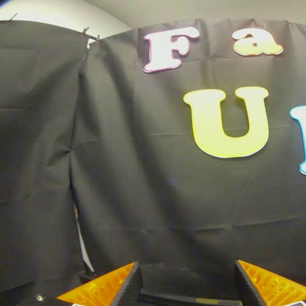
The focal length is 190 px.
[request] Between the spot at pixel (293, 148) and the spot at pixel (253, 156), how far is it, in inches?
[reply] 6.4
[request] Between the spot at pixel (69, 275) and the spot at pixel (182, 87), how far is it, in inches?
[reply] 37.7
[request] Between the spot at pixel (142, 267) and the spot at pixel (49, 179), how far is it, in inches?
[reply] 20.6
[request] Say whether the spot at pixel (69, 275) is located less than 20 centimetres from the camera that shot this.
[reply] no
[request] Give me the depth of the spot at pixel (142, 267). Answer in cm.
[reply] 61.4
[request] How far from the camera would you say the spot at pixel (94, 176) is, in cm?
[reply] 71.9
